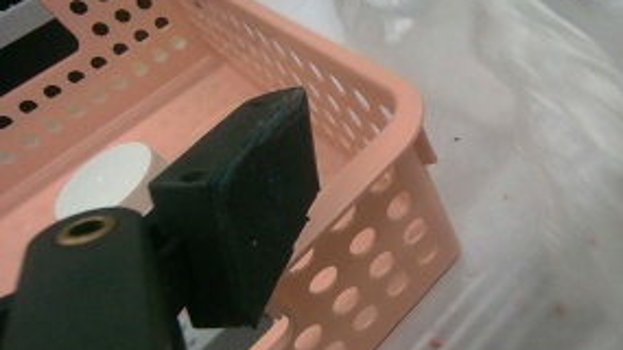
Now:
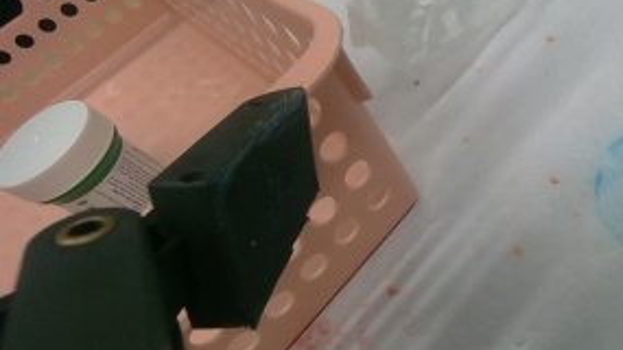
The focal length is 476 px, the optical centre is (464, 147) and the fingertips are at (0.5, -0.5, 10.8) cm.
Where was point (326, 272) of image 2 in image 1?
[375, 323]
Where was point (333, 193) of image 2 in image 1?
[391, 248]
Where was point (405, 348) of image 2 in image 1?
out of view
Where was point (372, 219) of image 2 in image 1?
[420, 273]
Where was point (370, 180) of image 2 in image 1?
[424, 236]
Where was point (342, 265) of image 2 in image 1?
[389, 317]
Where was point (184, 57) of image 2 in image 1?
[224, 97]
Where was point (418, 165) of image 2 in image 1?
[459, 220]
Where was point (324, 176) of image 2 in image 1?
[387, 232]
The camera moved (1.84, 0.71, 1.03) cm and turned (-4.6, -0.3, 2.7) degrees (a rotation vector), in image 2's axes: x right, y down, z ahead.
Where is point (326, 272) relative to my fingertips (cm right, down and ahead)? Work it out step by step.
In image 1: (375, 323)
Lens distortion: small
Corrected for the turn = (375, 323) rotated by (4.6, 0.3, -2.7) degrees = (387, 284)
Parallax in x = 387 - 326 = 61 px
Pixels from centre = 387 - 464 = -77 px
Depth = (focal length * move right - pixels from centre * move ahead) / parallax = (476 * 1.84 - (-77) * 1.03) / 61 = (875.84 - (-79.31)) / 61 = 955.15 / 61 = 15.7 cm
Right of the camera = (x - centre x) * depth / focal length = (326 - 464) * 15.7 / 476 = -4.6 cm
Down from the camera = (y - centre y) * depth / focal length = (272 - 147) * 15.7 / 476 = 4.1 cm
From the fingertips = (right, down, depth) - fingertips = (-4.6, 4.1, 15.7) - (0.5, -0.5, 10.8) = (-5.1, 4.6, 4.9) cm
Is that point where the fingertips would close? no
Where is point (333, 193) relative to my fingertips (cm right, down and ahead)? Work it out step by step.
In image 1: (391, 248)
Lens distortion: small
Corrected for the turn = (391, 248) rotated by (4.6, 0.3, -2.7) degrees = (398, 212)
Parallax in x = 398 - 333 = 65 px
Pixels from centre = 398 - 464 = -66 px
Depth = (focal length * move right - pixels from centre * move ahead) / parallax = (476 * 1.84 - (-66) * 1.03) / 65 = (875.84 - (-67.98)) / 65 = 943.82 / 65 = 14.5 cm
Right of the camera = (x - centre x) * depth / focal length = (333 - 464) * 14.5 / 476 = -4.0 cm
Down from the camera = (y - centre y) * depth / focal length = (193 - 147) * 14.5 / 476 = 1.4 cm
From the fingertips = (right, down, depth) - fingertips = (-4.0, 1.4, 14.5) - (0.5, -0.5, 10.8) = (-4.5, 1.9, 3.7) cm
Is that point where the fingertips would close? no
